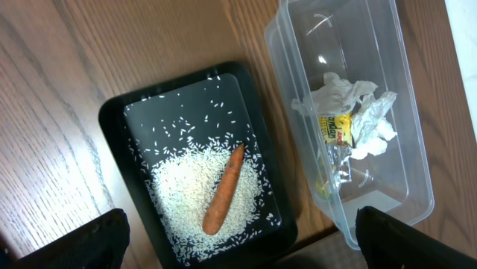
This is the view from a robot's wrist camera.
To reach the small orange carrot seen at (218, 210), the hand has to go left.
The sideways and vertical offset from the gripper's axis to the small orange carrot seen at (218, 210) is 29 mm to the left and 162 mm down.
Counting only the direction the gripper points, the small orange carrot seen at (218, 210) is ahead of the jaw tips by 177 mm.
